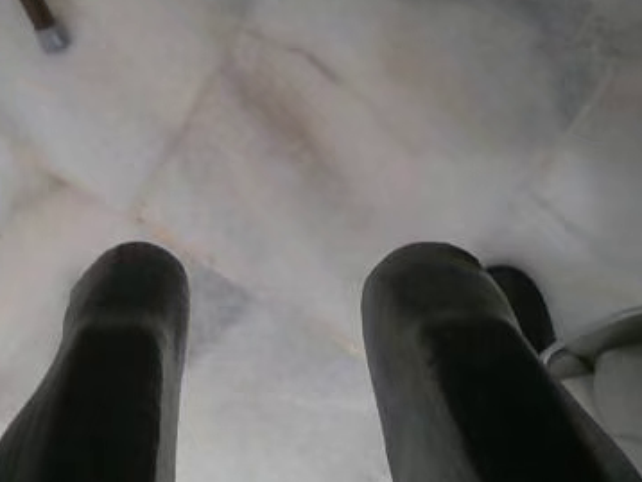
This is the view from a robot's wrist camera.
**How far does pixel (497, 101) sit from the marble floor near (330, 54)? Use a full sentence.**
The distance from the marble floor near (330, 54) to pixel (497, 101) is 5.3 inches.

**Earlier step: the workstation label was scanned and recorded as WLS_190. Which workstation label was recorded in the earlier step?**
The recorded workstation label was WLS_190.

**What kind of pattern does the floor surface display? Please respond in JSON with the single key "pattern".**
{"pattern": "marbled veining"}

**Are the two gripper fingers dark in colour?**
Yes, they are dark.

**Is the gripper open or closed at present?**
The gripper is open.

